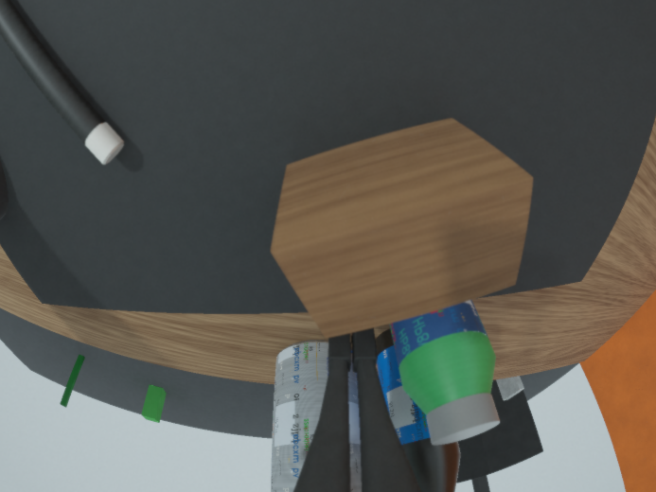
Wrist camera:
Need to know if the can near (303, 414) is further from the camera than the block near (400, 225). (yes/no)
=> Yes
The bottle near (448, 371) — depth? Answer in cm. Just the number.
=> 9.7
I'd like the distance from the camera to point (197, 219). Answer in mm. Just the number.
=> 132
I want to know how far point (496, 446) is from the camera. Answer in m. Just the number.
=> 1.631
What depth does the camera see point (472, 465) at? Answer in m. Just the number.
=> 1.650
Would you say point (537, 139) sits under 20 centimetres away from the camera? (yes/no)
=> Yes
